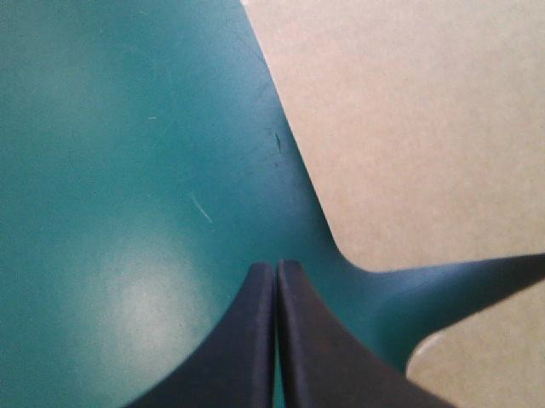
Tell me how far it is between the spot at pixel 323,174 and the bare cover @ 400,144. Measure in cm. 4.2 centimeters.
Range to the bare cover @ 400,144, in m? 0.215 meters.
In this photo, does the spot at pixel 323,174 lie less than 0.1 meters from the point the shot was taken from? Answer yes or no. No.
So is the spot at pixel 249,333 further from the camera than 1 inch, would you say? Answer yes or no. Yes.
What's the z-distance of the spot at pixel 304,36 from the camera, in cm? 22.5 centimeters.
